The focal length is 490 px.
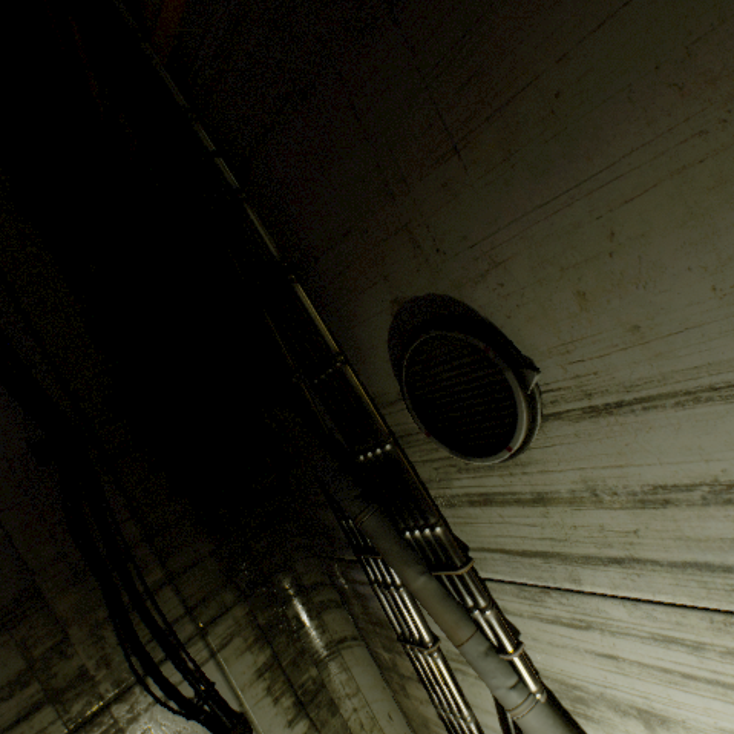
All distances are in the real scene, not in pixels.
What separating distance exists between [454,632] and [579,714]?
2.91 ft

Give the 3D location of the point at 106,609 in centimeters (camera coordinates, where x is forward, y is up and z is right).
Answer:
(407, -202, -216)

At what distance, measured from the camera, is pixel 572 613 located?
2655mm

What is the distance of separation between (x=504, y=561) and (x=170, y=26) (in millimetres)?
3872

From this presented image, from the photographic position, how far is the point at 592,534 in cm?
235

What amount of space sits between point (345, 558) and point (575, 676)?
211 centimetres

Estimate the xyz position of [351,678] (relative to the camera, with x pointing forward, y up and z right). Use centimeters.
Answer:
(502, -324, -15)

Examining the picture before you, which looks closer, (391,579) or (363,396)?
(363,396)

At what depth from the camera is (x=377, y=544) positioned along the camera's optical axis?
3312 mm

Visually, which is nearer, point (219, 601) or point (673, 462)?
point (673, 462)

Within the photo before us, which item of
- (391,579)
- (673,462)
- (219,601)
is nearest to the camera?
(673,462)

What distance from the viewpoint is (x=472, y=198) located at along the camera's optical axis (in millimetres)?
2112

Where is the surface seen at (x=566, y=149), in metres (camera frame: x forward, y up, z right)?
(1.77, 0.78, 0.72)

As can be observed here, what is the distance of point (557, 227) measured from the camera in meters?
1.90

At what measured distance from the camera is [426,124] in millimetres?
2133

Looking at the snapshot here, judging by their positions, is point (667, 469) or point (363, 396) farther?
point (363, 396)

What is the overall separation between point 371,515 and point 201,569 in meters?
2.17

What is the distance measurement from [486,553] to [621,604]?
79 cm

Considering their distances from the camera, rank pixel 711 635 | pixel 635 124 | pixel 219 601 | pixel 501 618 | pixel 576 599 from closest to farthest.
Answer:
pixel 635 124 < pixel 711 635 < pixel 576 599 < pixel 501 618 < pixel 219 601

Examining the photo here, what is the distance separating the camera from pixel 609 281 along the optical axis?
184cm

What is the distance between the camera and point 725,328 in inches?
64.3

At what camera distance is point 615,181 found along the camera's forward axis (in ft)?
5.58

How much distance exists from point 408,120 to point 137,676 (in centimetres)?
460
